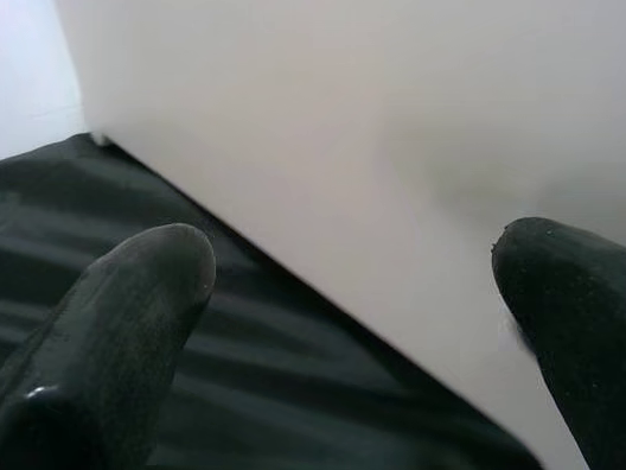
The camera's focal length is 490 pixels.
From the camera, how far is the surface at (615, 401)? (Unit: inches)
2.6 inches
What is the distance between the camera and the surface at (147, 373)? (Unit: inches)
2.8 inches
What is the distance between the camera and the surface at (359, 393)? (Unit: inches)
7.9 inches
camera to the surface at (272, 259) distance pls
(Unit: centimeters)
28.0 centimeters
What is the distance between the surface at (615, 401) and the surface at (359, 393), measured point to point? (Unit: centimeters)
14.2 centimeters
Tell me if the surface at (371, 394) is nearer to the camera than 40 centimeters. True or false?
true
